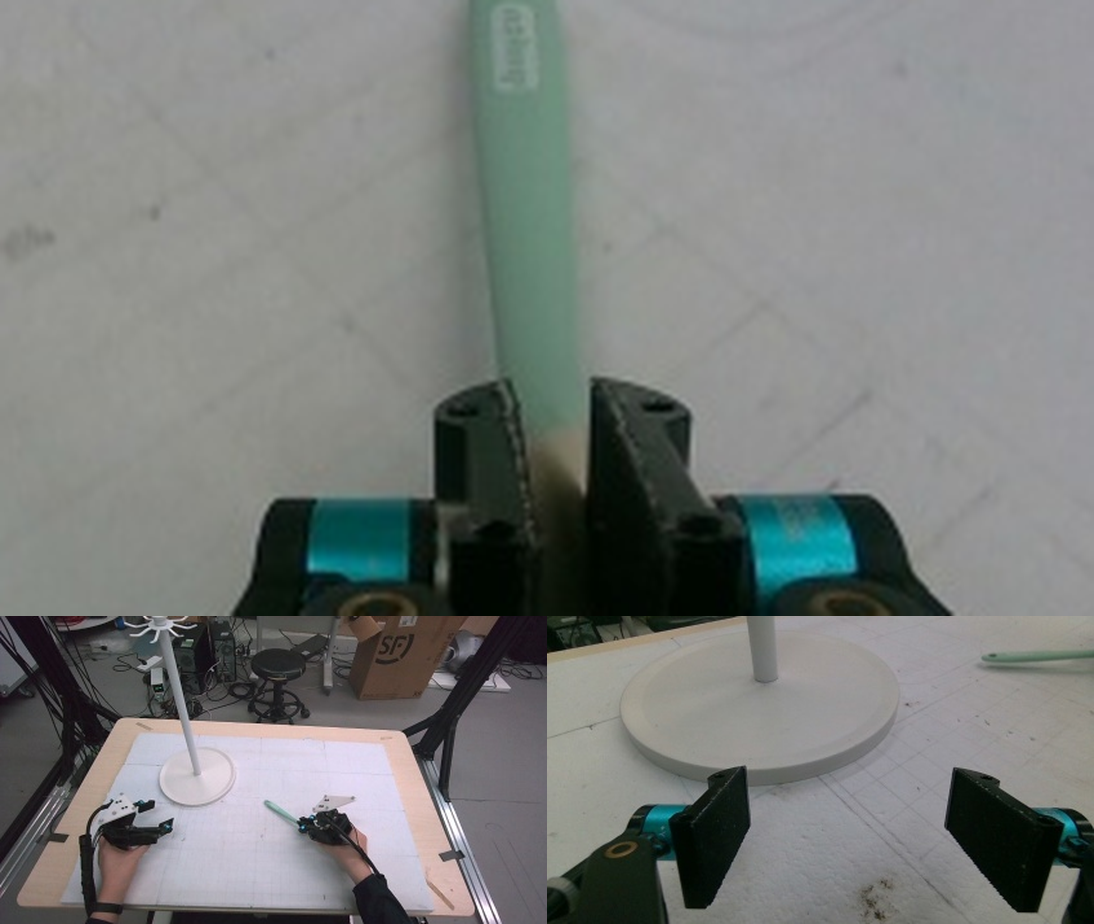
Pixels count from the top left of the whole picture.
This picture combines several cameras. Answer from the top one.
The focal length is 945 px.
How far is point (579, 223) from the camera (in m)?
0.146
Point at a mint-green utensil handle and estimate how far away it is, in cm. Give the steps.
Location: (527, 171)
Opposite edges: (483, 218), (568, 212)
Apparent size = √((568 - 483)² + (218 - 212)²) = 85 px
Physical size ≈ 1.3 cm
Depth = focal length · physical size / apparent size = 945 · 1.3 / 85 = 14.5 cm
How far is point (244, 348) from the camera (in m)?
0.136
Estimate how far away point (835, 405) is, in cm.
12.8
